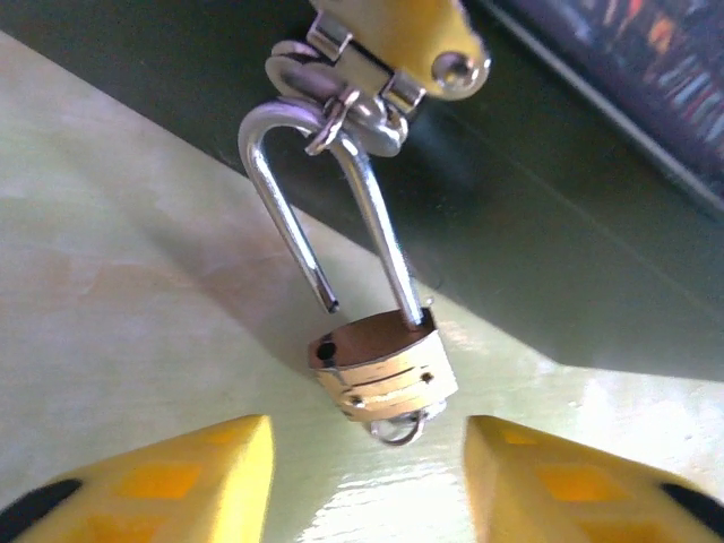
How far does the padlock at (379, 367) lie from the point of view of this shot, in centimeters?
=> Depth: 8.7 centimeters.
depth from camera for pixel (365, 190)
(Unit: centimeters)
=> Depth: 7.3 centimeters.
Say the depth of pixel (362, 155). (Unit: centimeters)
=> Its depth is about 7.0 centimeters.
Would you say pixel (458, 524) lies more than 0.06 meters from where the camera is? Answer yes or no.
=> yes
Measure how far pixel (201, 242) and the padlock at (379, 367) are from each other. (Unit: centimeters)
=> approx 5.6 centimeters
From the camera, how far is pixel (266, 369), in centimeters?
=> Looks like 11.4 centimeters.
